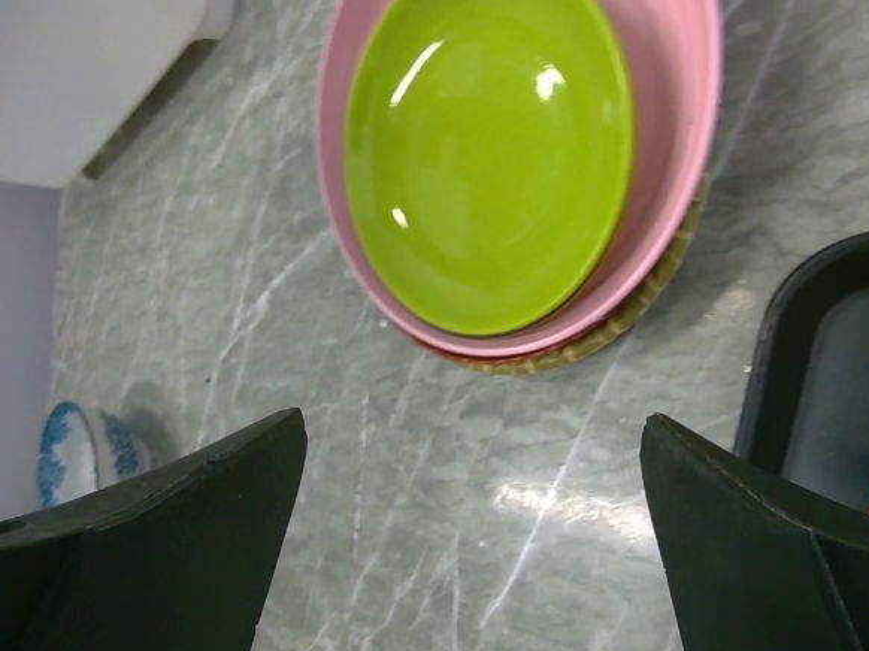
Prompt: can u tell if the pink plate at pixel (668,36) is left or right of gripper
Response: right

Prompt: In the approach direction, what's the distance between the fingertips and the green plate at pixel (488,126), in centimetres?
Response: 15.0 cm

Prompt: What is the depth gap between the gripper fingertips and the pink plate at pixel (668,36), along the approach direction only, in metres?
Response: 0.131 m

